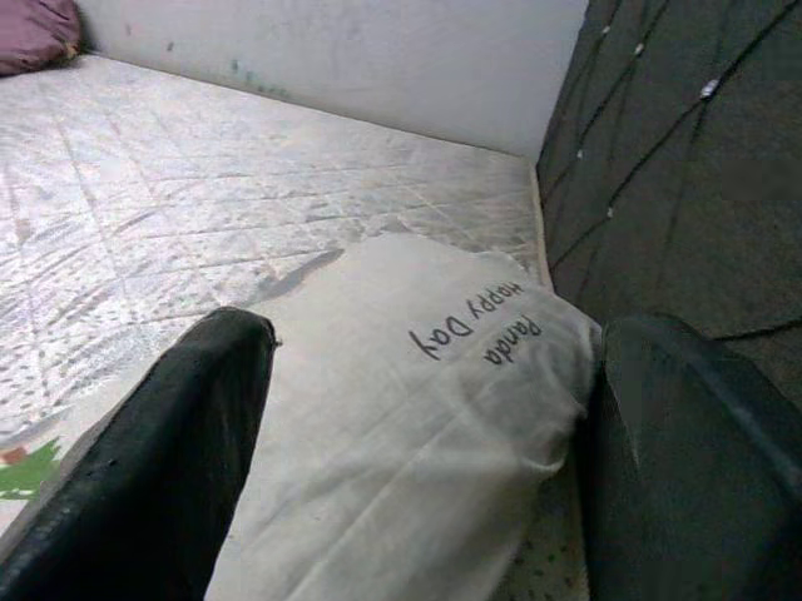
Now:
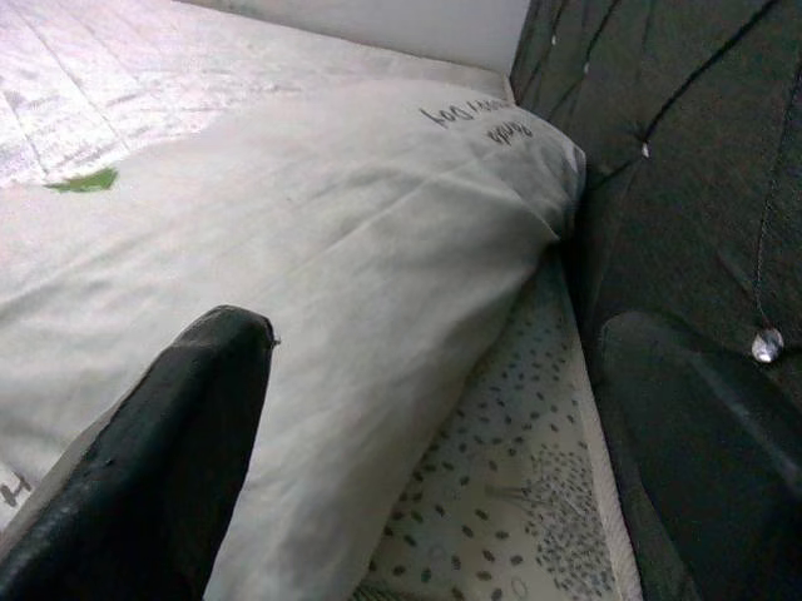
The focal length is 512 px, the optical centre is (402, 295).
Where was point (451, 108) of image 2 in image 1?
[448, 320]
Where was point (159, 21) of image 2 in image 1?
[186, 111]
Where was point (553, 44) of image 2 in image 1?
[579, 158]
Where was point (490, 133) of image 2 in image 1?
[489, 352]
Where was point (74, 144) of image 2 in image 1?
[72, 291]
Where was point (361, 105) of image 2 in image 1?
[345, 326]
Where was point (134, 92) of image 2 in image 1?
[146, 210]
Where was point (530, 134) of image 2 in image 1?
[538, 332]
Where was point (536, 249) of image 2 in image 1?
[535, 501]
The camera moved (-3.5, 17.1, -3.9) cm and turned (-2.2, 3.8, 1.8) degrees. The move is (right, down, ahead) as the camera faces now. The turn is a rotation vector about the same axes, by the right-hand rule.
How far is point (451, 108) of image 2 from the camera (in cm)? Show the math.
Match in image 1: (448, 320)
Lens distortion: small
With the camera's turn undone = (448, 320) rotated by (2.2, -3.8, -1.8) degrees = (414, 299)
Disparity in y = 299 - 108 = 191 px
Pixels from centre = 299 - 295 = 4 px
Depth = (focal length × move down - pixels from centre × move ahead) / disparity = (512 × 17.1 - 4 × (-3.9)) / 191 = (8755.2 - (-15.6)) / 191 = 8770.8 / 191 = 45.9 cm
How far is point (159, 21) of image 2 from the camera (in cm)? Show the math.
Match in image 1: (186, 111)
Lens distortion: small
With the camera's turn undone = (186, 111) rotated by (2.2, -3.8, -1.8) degrees = (135, 90)
Disparity in y = 90 - 21 = 69 px
Pixels from centre = 90 - 295 = -205 px
Depth = (focal length × move down - pixels from centre × move ahead) / disparity = (512 × 17.1 - (-205) × (-3.9)) / 69 = (8755.2 - 799.5) / 69 = 7955.7 / 69 = 115.3 cm
